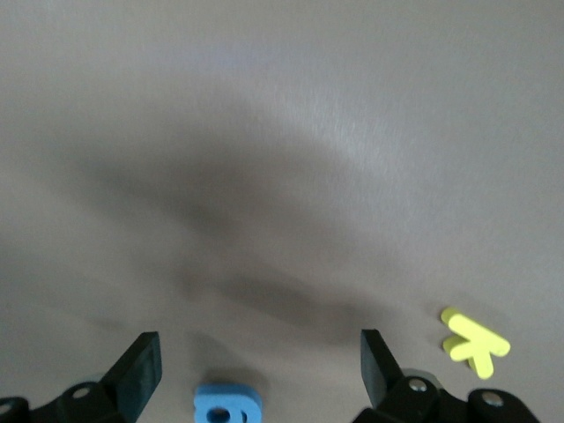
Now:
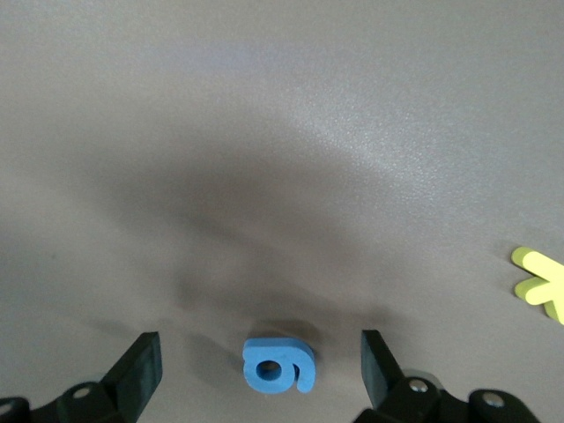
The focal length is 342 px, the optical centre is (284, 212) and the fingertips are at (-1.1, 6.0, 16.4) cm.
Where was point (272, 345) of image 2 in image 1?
[222, 393]
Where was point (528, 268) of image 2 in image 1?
[453, 328]
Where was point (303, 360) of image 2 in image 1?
[250, 407]
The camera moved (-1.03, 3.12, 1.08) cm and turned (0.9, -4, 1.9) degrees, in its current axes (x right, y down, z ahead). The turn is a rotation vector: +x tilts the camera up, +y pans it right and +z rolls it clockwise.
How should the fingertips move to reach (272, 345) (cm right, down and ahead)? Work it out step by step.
Same point in image 1: (222, 393)
Lens distortion: small
Without the rotation = (222, 393) rotated by (-0.9, 4, -1.9) degrees = (252, 400)
Disparity in y = 400 - 345 = 55 px
Pixels from centre = 400 - 212 = 188 px
Depth = (focal length * move down - pixels from centre * move ahead) / disparity = (342 * 3.12 - 188 * 1.08) / 55 = (1067.04 - 203.04) / 55 = 864 / 55 = 15.7 cm
Right of the camera = (x - centre x) * depth / focal length = (272 - 284) * 15.7 / 342 = -0.6 cm
Down from the camera = (y - centre y) * depth / focal length = (345 - 212) * 15.7 / 342 = 6.1 cm
Offset = (right, down, depth) - fingertips = (-0.6, 6.1, 15.7) - (-1.1, 6.0, 16.4) = (0.5, 0.1, -0.7) cm
Would the fingertips close on that exact spot? yes
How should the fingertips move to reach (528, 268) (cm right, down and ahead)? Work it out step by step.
Same point in image 1: (453, 328)
Lens distortion: small
Without the rotation = (453, 328) rotated by (-0.9, 4, -1.9) degrees = (489, 332)
Disparity in y = 332 - 268 = 64 px
Pixels from centre = 332 - 212 = 120 px
Depth = (focal length * move down - pixels from centre * move ahead) / disparity = (342 * 3.12 - 120 * 1.08) / 64 = (1067.04 - 129.6) / 64 = 937.44 / 64 = 14.6 cm
Right of the camera = (x - centre x) * depth / focal length = (528 - 284) * 14.6 / 342 = 10.4 cm
Down from the camera = (y - centre y) * depth / focal length = (268 - 212) * 14.6 / 342 = 2.4 cm
Offset = (right, down, depth) - fingertips = (10.4, 2.4, 14.6) - (-1.1, 6.0, 16.4) = (11.5, -3.6, -1.8) cm
Would the fingertips close on that exact spot? no
